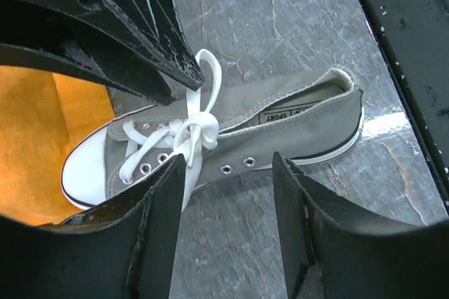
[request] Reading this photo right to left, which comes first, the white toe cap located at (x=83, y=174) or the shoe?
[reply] The shoe.
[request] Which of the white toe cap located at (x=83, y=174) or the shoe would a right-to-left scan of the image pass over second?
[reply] The white toe cap.
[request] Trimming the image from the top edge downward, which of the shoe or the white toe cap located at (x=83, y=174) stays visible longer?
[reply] The white toe cap.
